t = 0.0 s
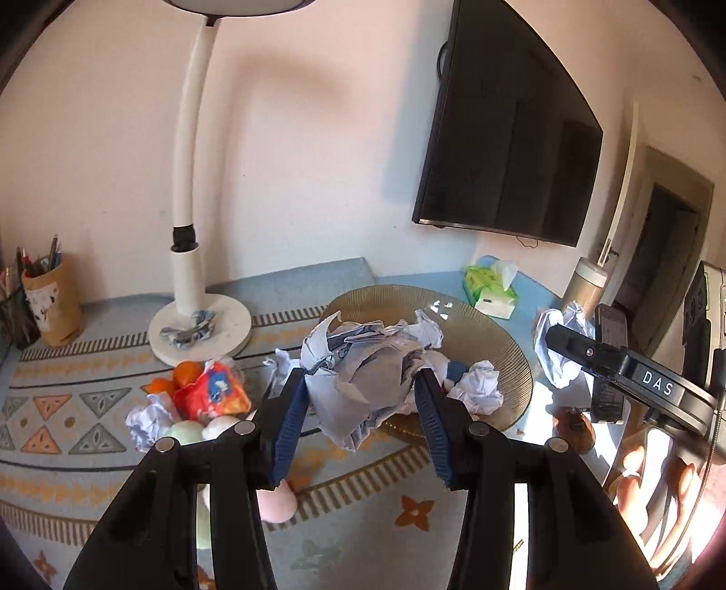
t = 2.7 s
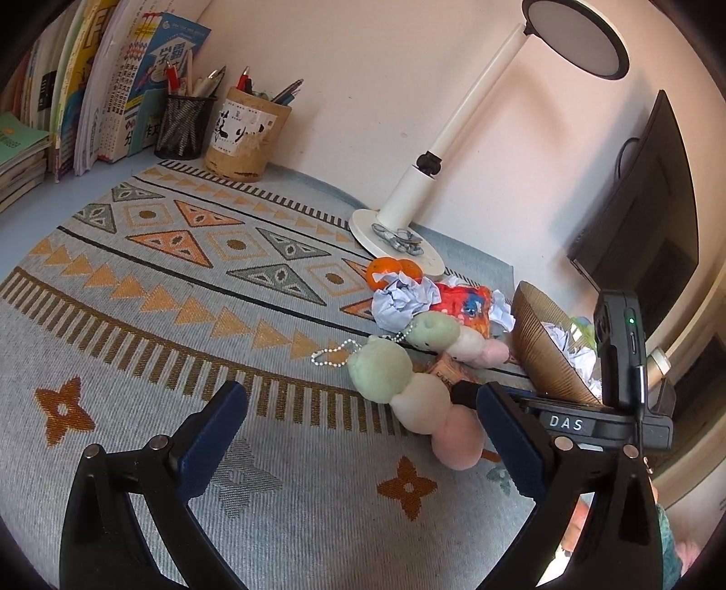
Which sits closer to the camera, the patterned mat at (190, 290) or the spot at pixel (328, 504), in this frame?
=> spot at pixel (328, 504)
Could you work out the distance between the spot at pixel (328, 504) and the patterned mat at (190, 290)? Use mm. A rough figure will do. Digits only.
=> 165
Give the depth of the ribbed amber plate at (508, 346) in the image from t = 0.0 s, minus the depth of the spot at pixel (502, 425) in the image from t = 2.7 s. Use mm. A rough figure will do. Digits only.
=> 267
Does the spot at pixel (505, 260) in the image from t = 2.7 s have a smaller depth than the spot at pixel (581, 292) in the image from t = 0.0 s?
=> nope
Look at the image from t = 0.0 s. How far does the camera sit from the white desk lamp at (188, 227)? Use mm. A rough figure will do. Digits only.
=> 308
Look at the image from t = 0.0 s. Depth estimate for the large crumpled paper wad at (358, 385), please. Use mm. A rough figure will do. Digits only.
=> 103
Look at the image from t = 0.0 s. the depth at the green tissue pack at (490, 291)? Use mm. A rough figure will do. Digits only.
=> 536
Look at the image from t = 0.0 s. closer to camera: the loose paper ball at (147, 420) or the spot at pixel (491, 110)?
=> loose paper ball at (147, 420)
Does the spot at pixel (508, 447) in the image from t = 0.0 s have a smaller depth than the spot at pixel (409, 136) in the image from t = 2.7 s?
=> yep
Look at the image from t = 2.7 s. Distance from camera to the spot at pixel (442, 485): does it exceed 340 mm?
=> nope
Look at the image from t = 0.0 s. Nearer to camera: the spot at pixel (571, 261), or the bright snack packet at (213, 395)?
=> bright snack packet at (213, 395)
